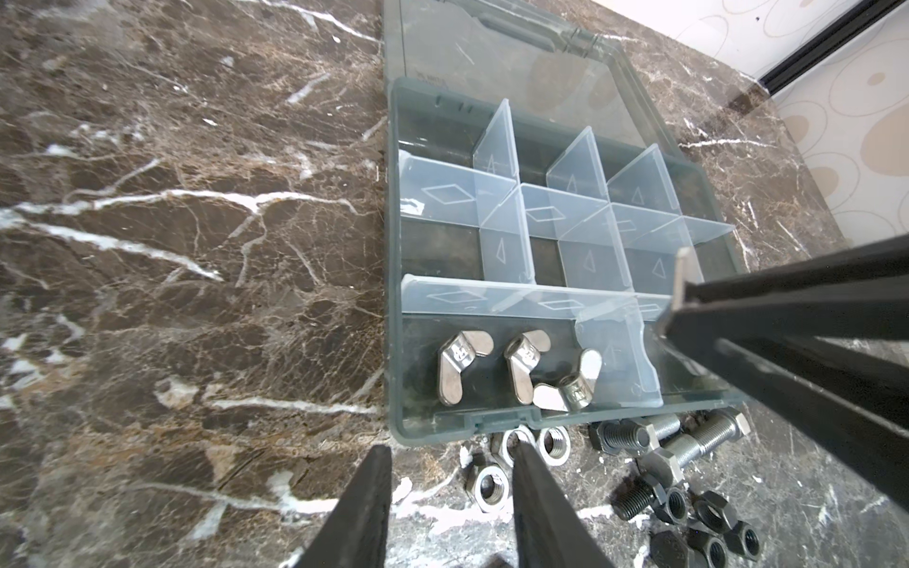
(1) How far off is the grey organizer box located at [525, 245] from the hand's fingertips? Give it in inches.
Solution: approx 4.8 inches
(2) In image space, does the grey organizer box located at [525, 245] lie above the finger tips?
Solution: yes
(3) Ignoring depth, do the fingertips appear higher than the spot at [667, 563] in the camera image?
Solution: yes
